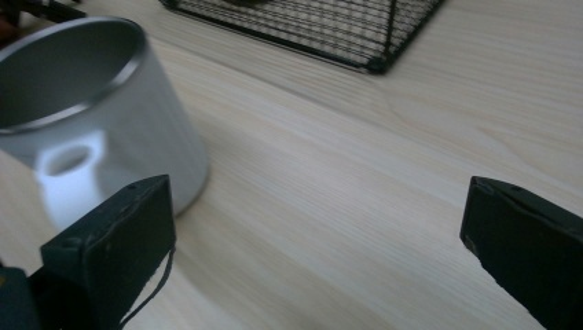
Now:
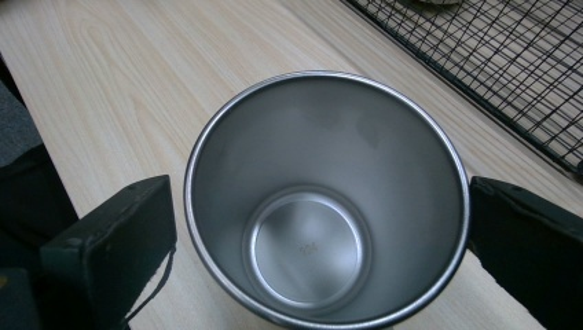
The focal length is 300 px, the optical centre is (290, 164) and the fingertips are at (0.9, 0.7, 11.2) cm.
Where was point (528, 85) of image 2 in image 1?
[326, 24]
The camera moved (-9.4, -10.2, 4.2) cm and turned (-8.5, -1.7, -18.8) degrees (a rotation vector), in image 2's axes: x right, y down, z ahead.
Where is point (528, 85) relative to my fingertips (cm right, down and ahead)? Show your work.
Same point in image 1: (326, 24)
Lens distortion: small
Without the rotation = (326, 24) rotated by (8.5, 1.7, 18.8) degrees = (393, -12)
Parallax in x = 393 - 528 = -135 px
Pixels from centre = 393 - 290 = 103 px
Depth = (focal length * move right - pixels from centre * move ahead) / parallax = (300 * (-9.4) - 103 * 4.2) / (-135) = (-2820 - 432.6) / (-135) = -3252.6 / (-135) = 24.1 cm
Right of the camera ~ 19.3 cm
Down from the camera ~ -6.4 cm
From the fingertips = (right, down, depth) - fingertips = (19.3, -6.4, 24.1) - (0.9, 0.7, 11.2) = (18.4, -7.1, 12.9) cm
Would closing now pinch that exact spot? no
